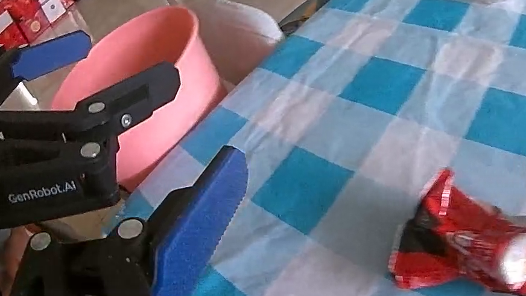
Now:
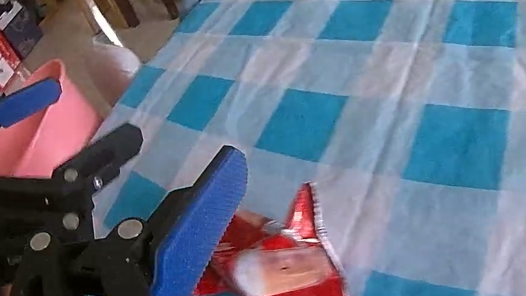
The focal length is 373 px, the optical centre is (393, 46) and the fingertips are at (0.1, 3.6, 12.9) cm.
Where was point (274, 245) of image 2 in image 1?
out of view
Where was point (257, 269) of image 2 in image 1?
[523, 254]
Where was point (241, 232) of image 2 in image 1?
[480, 220]
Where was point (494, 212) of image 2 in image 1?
out of view
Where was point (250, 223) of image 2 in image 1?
[483, 210]
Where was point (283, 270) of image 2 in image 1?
out of view
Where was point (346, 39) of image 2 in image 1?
out of view
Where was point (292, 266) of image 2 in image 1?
out of view
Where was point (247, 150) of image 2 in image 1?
[455, 141]
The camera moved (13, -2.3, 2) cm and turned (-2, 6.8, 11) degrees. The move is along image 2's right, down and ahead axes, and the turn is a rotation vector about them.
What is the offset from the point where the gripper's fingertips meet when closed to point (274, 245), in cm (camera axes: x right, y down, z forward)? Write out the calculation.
In image 1: out of view, so can't triangulate
Estimated depth ≈ 15.3 cm
Right of the camera ≈ -5.7 cm
Down from the camera ≈ 9.5 cm
From the fingertips = (right, down, depth) - fingertips = (-5.7, 9.5, 15.3) - (0.1, 3.6, 12.9) = (-5.8, 5.9, 2.4) cm
If I closed now, would that point be between the fingertips? no
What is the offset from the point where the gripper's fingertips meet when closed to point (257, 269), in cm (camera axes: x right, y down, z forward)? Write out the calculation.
In image 1: (523, 254)
Lens distortion: too large to triangulate
Estimated depth ≈ 14.7 cm
Right of the camera ≈ -6.5 cm
Down from the camera ≈ 10.7 cm
From the fingertips = (right, down, depth) - fingertips = (-6.5, 10.7, 14.7) - (0.1, 3.6, 12.9) = (-6.6, 7.1, 1.8) cm
If I closed now, would that point be between the fingertips? no
